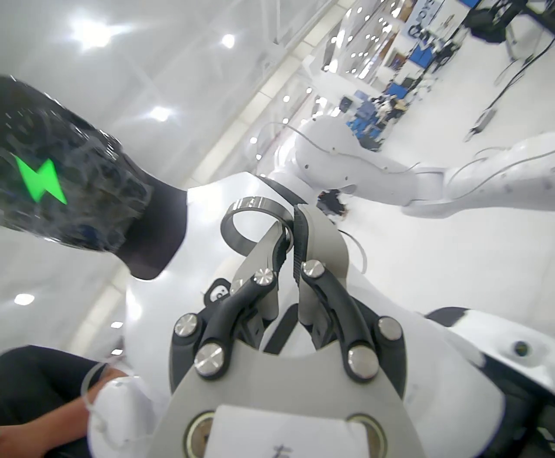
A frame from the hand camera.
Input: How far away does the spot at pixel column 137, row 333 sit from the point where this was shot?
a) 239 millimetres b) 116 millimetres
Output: a)
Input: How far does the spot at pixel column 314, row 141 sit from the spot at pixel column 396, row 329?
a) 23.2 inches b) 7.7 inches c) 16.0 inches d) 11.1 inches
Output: d)
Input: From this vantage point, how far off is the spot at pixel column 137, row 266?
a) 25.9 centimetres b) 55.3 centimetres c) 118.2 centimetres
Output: a)
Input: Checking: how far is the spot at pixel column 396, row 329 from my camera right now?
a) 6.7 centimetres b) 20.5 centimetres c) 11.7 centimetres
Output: a)
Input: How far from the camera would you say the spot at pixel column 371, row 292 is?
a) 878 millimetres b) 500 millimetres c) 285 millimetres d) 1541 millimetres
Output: c)
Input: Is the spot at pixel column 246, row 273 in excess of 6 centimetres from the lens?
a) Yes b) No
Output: a)
